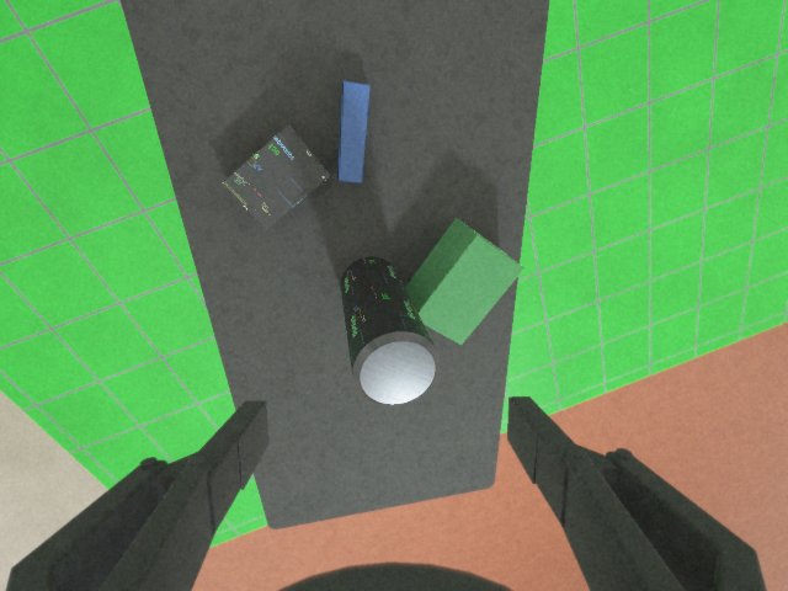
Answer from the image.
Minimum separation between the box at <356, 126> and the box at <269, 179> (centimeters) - 0.7 centimeters
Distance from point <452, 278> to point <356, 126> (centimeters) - 13.2 centimeters
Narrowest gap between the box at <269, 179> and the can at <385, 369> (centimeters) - 6.8 centimeters
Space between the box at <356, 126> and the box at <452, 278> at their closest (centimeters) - 8.6 centimeters
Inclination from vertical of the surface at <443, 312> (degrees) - 90°
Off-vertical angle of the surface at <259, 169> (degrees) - 90°
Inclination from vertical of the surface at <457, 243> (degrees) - 0°
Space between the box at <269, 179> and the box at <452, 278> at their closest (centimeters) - 10.9 centimeters
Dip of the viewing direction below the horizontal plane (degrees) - 62°
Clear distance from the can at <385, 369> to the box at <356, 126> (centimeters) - 6.4 centimeters
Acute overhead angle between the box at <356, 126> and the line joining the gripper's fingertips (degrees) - 83°
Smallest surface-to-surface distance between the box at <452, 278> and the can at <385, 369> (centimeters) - 0.4 centimeters
